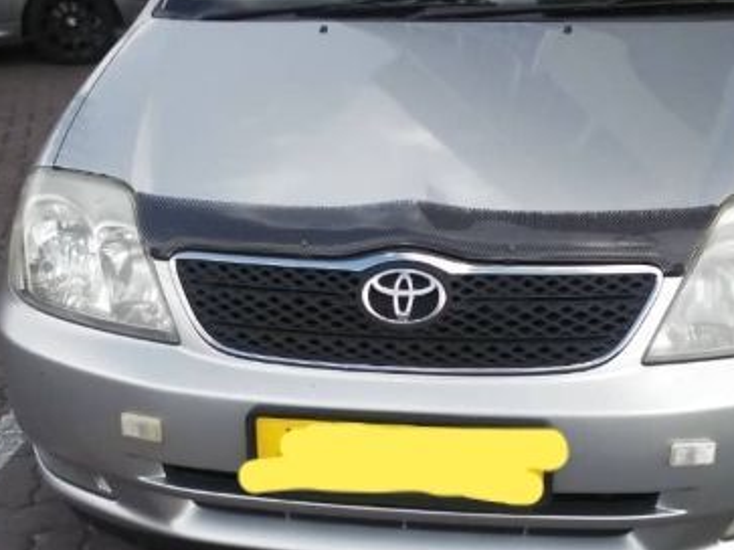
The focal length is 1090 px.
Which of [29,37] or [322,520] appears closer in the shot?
[322,520]

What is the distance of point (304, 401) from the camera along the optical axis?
74.7 inches

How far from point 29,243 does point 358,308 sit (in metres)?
0.73

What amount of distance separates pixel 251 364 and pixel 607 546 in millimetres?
722

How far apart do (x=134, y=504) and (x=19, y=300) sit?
47 centimetres

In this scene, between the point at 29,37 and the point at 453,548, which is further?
the point at 29,37

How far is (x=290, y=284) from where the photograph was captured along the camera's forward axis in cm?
196

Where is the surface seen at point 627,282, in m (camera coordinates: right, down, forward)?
(0.46, 0.01, 1.91)

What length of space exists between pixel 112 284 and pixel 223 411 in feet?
1.18

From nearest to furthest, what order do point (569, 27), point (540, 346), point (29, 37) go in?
1. point (540, 346)
2. point (569, 27)
3. point (29, 37)

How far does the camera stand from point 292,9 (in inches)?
112

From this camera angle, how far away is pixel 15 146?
629 cm

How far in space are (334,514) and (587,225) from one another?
2.27ft

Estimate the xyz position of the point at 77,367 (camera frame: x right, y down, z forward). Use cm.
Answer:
(-54, 17, 203)

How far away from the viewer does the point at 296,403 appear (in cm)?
190

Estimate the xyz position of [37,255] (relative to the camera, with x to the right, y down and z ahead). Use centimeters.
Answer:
(-66, -4, 219)

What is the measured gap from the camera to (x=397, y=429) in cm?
188

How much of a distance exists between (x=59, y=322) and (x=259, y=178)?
18.7 inches

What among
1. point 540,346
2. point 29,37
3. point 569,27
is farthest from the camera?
point 29,37

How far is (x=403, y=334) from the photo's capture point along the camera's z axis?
1.92 meters

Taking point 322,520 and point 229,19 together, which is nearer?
point 322,520

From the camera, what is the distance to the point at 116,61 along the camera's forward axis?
264cm

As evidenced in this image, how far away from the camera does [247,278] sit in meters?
1.98
